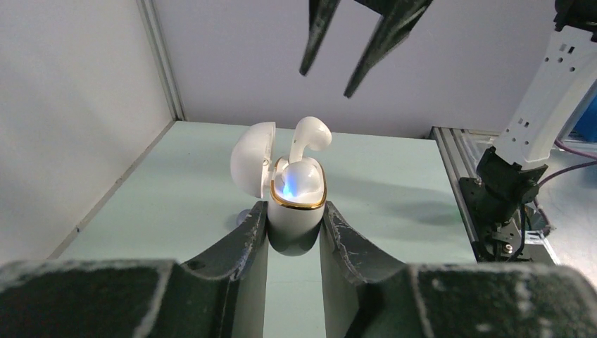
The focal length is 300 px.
Input: Determine the distance from the spot at pixel column 212, row 251 to the spot at pixel column 209, row 194. (Unit: centimetres) A rough figure will do. Number only.
Output: 57
Input: Estimate depth: the spot at pixel column 209, row 194. (Unit: centimetres) A rough figure will do. Number only.
Output: 63
Input: Depth estimate for the spot at pixel column 509, row 94, please. (Unit: centimetres) A rough figure will do. Number only.
Output: 74
